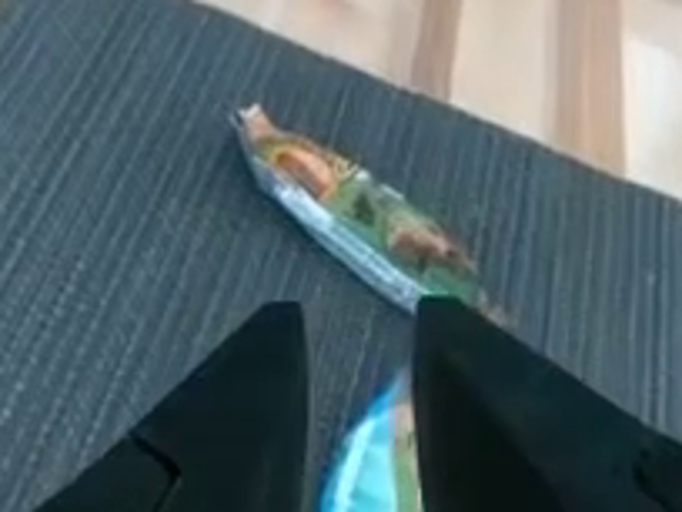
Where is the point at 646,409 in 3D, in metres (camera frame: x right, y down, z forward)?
(0.119, 0.059, 0.441)

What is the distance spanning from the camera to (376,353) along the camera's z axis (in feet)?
1.354

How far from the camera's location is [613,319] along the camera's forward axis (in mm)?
463

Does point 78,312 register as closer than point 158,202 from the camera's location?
Yes

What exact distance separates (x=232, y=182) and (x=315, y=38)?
0.337ft

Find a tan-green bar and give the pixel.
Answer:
(356, 209)

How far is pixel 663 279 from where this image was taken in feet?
1.596

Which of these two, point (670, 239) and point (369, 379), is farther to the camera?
point (670, 239)

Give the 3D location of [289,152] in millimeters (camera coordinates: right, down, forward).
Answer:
(-21, -42, 431)

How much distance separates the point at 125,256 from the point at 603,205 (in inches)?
8.86

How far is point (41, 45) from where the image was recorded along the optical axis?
44.4 cm

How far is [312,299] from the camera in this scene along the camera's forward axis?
0.417 meters

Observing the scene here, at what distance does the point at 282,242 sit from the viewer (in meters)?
0.429

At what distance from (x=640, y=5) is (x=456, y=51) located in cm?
13.9

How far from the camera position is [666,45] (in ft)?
1.939

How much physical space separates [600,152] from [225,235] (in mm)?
202

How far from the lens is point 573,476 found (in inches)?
2.81

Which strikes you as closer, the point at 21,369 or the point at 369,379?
the point at 21,369
